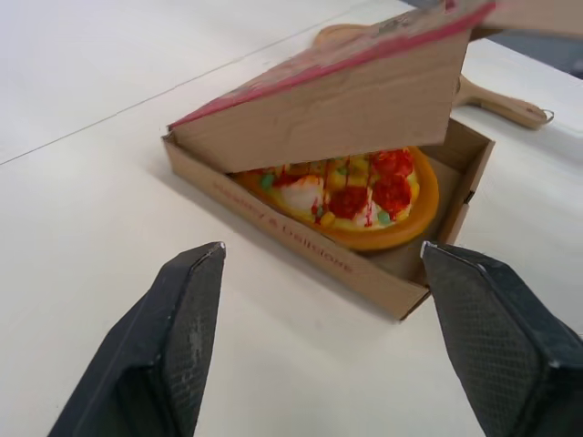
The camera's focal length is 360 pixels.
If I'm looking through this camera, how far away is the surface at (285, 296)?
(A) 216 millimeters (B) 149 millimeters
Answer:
(A)
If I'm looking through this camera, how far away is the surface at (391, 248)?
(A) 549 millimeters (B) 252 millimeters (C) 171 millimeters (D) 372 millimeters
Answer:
(B)
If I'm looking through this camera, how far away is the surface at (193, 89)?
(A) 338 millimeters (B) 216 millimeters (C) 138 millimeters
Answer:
(A)
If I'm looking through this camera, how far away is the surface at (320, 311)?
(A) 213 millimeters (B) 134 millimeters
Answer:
(A)
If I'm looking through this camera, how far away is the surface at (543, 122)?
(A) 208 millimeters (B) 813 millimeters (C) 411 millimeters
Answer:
(C)
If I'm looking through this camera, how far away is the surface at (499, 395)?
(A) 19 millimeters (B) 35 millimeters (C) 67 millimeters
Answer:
(C)
